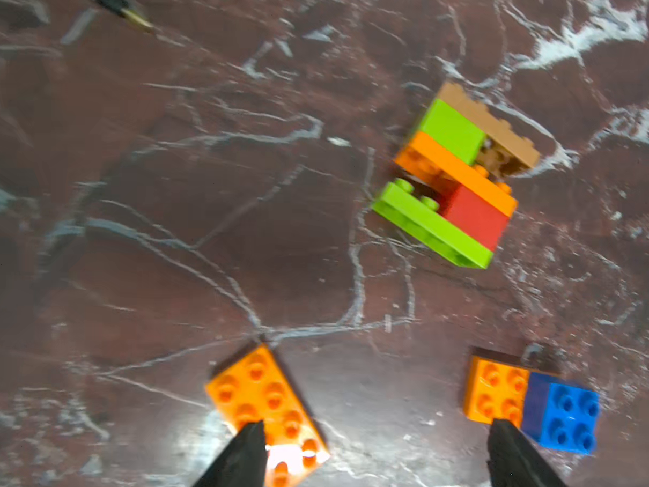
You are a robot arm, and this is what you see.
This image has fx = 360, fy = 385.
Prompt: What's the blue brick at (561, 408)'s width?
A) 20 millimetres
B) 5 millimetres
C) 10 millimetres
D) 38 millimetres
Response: D

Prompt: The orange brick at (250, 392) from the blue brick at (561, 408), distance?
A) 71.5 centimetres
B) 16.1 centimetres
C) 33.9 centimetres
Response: B

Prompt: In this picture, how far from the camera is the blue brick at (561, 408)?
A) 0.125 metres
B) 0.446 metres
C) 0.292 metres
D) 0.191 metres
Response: D

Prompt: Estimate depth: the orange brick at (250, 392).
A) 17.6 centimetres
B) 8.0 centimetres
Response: A

